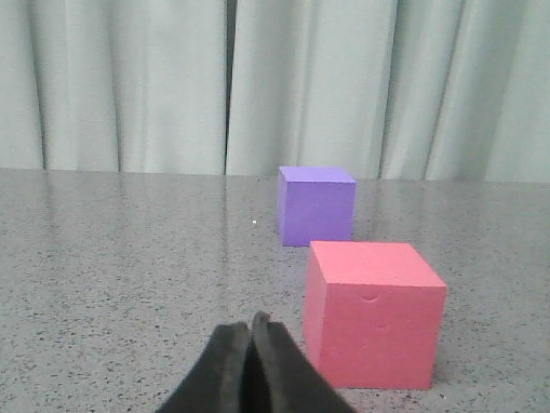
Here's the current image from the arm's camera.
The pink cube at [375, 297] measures 8 centimeters across.
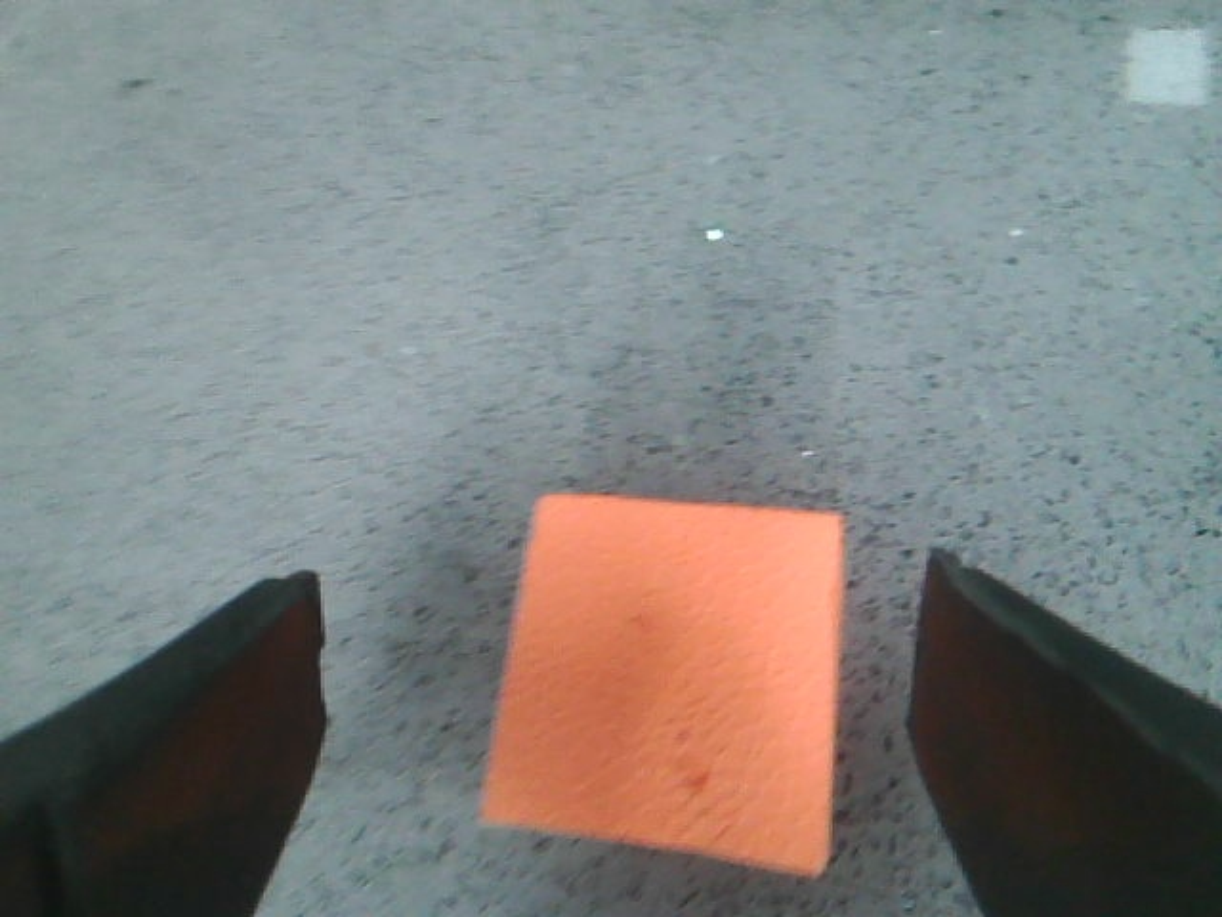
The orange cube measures 6 centimeters across.
